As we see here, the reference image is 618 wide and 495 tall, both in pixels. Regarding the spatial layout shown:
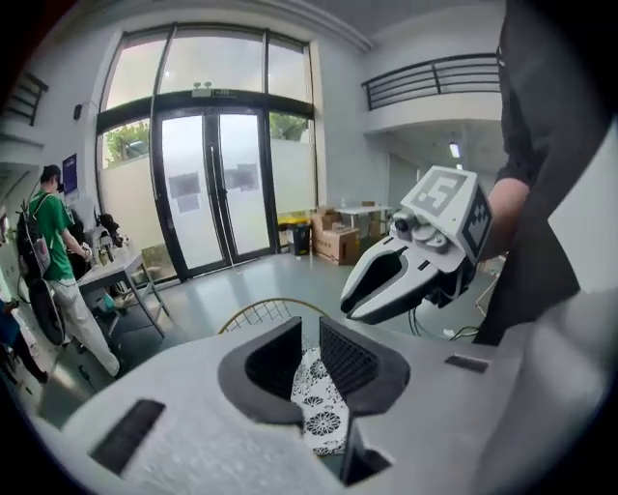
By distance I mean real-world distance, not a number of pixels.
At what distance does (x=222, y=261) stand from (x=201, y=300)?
752mm

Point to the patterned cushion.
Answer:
(319, 401)

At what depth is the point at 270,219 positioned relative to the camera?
2.347m

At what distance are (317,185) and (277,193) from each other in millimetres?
803

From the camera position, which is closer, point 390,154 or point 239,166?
point 239,166

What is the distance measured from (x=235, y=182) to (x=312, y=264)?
1687 millimetres

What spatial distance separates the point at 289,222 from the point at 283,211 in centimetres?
33.0

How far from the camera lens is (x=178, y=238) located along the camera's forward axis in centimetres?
164.0

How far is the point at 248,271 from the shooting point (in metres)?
2.075

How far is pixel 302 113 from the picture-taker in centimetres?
202.3

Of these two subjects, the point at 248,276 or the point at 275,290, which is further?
the point at 248,276

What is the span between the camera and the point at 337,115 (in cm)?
210.4

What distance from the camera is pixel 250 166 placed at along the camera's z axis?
76.45 inches

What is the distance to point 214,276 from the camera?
1.944m

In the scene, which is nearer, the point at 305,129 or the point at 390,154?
the point at 305,129

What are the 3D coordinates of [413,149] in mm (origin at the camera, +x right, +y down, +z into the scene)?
(3302, -3154, 3568)

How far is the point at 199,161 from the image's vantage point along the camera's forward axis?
1518 mm

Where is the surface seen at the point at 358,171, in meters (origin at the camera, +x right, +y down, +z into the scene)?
(1.007, -1.595, 2.771)
